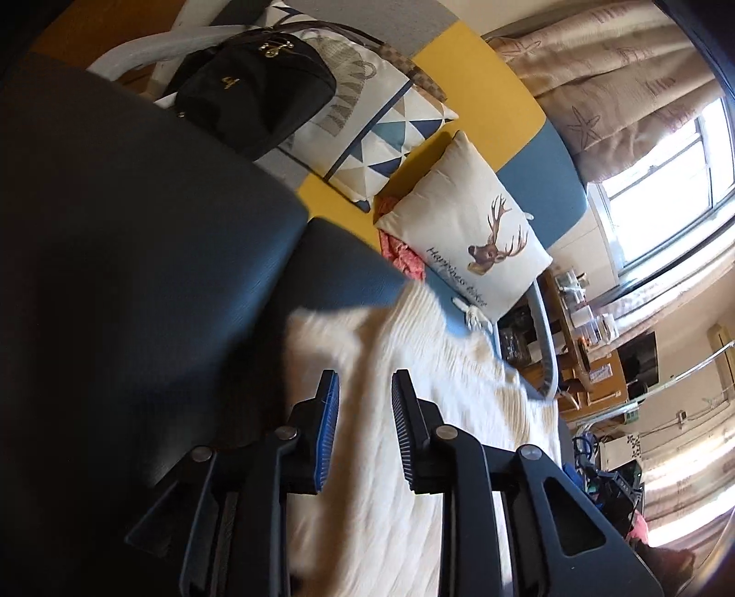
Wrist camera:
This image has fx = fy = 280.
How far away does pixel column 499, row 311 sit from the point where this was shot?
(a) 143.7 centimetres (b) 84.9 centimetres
b
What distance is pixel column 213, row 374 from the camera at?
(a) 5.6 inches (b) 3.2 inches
a
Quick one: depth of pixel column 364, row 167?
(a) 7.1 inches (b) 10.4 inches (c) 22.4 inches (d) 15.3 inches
c
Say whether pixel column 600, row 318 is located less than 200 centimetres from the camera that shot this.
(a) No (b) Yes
b
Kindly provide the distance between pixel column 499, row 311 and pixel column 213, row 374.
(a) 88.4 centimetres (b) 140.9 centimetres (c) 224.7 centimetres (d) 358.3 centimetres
a
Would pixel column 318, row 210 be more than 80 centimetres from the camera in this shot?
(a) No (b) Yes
a
